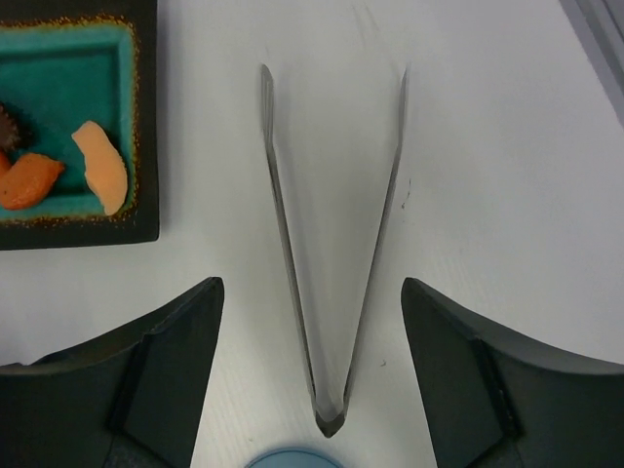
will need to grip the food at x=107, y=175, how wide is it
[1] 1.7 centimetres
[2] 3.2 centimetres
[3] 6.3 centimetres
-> 2
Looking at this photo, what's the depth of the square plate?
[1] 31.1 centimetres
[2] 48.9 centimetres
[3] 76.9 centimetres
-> 1
